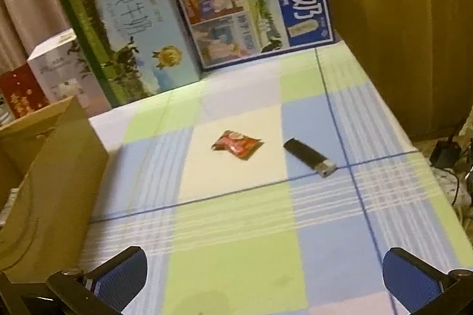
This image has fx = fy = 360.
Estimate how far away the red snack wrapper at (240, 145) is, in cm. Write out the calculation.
Real size ≈ 5.8 cm
Opposite edges: (218, 138), (255, 151)
Apparent size = √((255 - 218)² + (151 - 138)²) = 39 px
Distance from the camera = focal length × real size / apparent size = 360 × 5.8 / 39 = 53.5 cm
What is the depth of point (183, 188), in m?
0.483
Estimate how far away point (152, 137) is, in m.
0.599
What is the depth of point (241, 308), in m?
0.327
